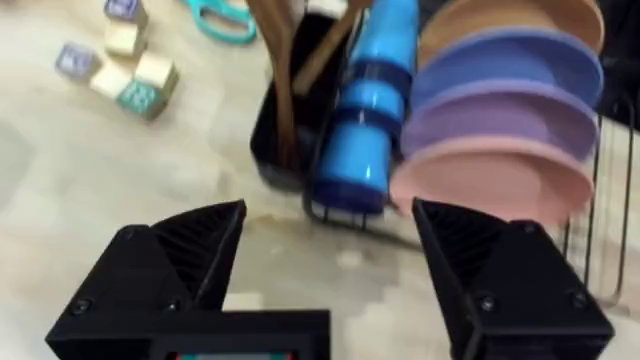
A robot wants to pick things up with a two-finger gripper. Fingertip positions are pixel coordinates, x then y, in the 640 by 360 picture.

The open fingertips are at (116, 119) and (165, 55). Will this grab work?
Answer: Yes

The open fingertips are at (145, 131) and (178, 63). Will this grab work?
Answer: Yes

